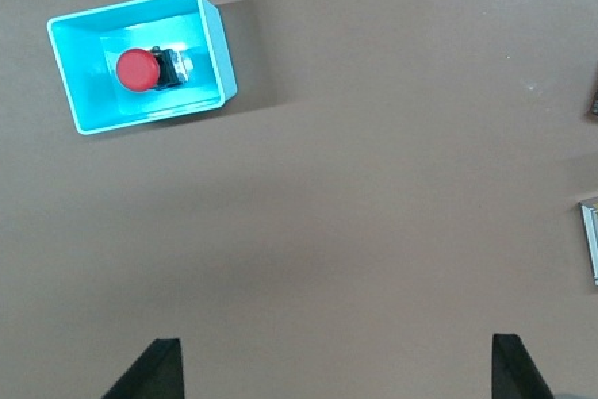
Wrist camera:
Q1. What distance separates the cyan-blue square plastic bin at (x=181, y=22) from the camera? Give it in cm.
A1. Approx. 53.3 centimeters.

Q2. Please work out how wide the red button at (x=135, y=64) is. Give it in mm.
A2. Approx. 37 millimeters.

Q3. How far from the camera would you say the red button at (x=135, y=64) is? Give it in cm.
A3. Approx. 46.6 centimeters.

